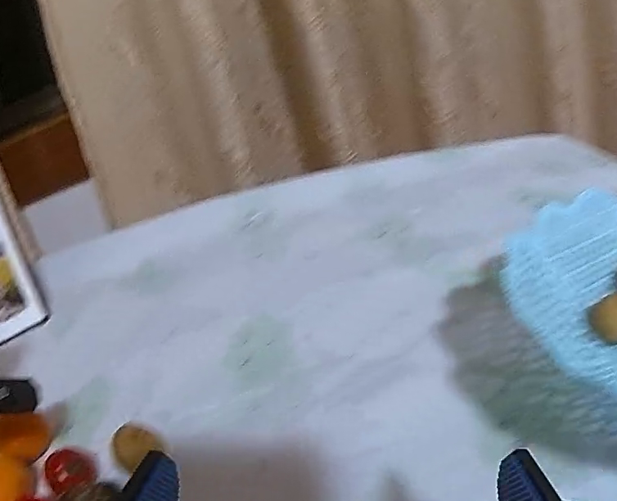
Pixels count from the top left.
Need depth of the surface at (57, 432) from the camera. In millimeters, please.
277 mm.

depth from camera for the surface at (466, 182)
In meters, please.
0.474 m.

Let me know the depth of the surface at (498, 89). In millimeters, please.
800 mm.

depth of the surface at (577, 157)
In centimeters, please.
48.7 cm.

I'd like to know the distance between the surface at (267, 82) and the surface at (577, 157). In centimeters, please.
47.0 cm.

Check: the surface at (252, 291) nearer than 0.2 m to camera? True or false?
False.

